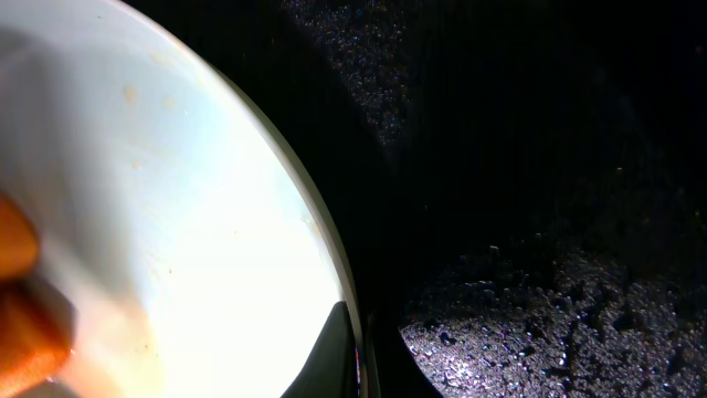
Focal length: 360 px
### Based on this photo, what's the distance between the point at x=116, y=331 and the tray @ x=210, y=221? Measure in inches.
Roughly 2.9 in.

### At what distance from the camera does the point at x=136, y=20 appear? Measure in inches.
Roughly 3.9 in.

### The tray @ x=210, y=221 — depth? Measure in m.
Roughly 0.105 m.

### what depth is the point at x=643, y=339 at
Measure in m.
Roughly 0.080 m.

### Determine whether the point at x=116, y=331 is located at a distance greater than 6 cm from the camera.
Yes.

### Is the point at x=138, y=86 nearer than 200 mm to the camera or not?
Yes.

